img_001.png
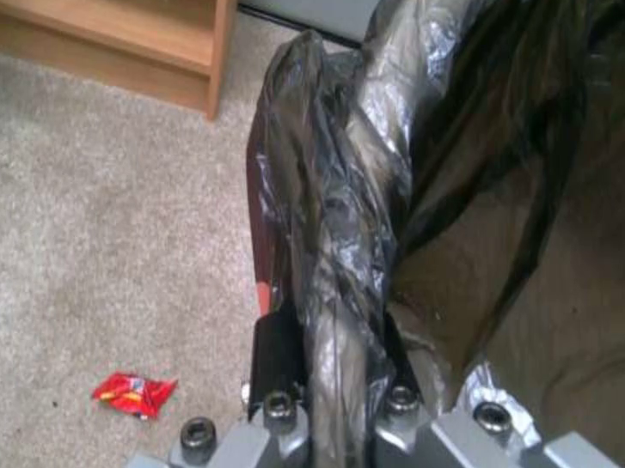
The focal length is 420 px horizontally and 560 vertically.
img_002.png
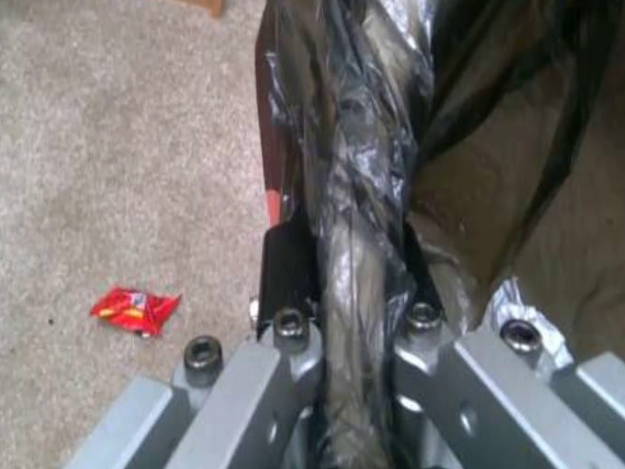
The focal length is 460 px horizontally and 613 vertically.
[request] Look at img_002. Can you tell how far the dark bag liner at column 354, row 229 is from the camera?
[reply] 11.0 centimetres.
